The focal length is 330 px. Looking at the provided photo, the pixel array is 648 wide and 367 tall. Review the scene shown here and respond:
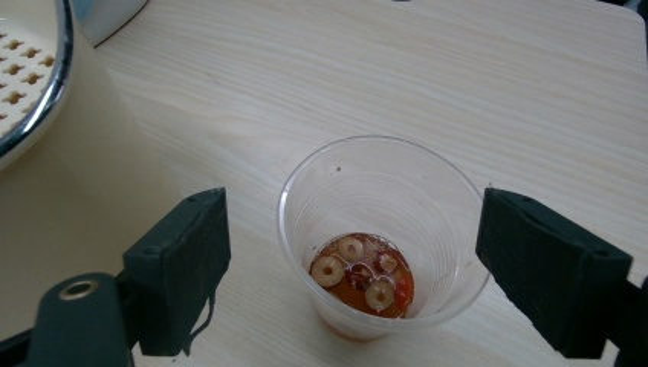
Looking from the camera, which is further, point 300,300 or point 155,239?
point 300,300

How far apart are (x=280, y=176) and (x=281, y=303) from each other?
0.09 m

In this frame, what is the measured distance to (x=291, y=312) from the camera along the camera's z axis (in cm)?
18.2

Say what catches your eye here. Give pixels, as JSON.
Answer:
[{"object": "cup", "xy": [382, 236]}]

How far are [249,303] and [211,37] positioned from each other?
25.4 cm

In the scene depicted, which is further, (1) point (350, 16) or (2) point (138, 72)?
(1) point (350, 16)

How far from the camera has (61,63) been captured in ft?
0.31

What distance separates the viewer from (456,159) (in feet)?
0.79

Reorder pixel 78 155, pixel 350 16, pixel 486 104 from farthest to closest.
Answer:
pixel 350 16 > pixel 486 104 > pixel 78 155

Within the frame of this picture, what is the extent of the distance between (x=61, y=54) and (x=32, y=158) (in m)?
0.03

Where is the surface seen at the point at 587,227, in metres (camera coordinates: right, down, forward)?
(0.169, 0.028, 0.211)

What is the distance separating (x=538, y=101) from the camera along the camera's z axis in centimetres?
27.4

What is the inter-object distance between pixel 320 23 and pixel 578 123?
24.4cm

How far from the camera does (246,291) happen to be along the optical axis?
18.7cm

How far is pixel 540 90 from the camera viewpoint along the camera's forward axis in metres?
0.28

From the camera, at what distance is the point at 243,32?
32.1 centimetres

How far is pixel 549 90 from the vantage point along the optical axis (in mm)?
281

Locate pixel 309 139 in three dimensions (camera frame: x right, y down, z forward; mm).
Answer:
(-10, -32, 249)
